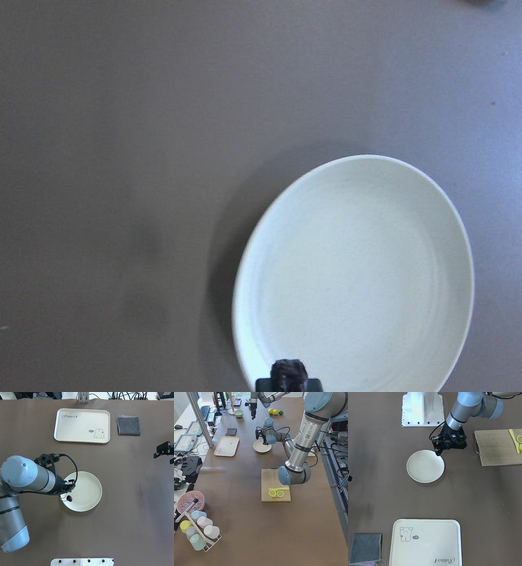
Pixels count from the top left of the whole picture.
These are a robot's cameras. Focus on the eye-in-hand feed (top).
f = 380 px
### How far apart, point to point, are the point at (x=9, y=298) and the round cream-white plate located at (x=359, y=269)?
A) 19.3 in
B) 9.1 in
B

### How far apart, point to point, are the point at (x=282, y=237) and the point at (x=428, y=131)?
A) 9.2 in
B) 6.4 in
B

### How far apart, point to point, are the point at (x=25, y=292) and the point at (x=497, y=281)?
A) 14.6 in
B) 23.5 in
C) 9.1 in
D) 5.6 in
A

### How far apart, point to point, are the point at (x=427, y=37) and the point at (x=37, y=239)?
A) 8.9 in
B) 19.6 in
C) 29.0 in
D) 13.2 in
D

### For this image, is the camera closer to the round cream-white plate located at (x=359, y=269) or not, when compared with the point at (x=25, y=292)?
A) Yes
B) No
B

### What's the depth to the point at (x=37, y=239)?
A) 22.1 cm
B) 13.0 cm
A

